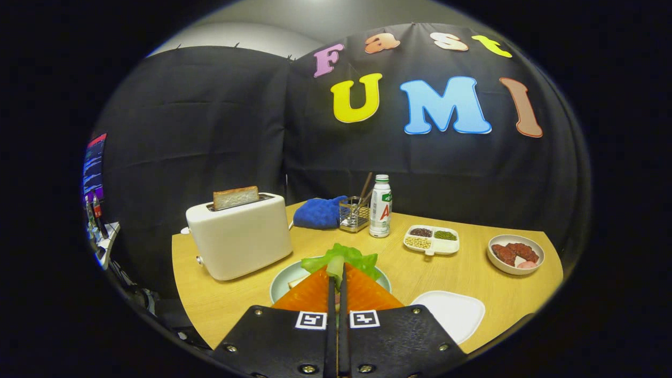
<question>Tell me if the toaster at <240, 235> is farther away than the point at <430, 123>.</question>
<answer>no</answer>
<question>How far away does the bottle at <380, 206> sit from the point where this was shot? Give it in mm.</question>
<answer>Close to 477 mm.</answer>
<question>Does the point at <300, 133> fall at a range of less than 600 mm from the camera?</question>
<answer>no</answer>
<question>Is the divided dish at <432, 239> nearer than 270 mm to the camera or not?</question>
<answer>no</answer>
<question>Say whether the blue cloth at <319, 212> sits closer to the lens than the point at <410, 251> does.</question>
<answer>no</answer>
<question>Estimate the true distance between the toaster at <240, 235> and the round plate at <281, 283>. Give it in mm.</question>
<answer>That's roughly 127 mm.</answer>
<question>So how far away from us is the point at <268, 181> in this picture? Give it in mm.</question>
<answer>About 1132 mm from the camera.</answer>
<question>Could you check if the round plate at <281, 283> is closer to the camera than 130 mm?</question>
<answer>no</answer>
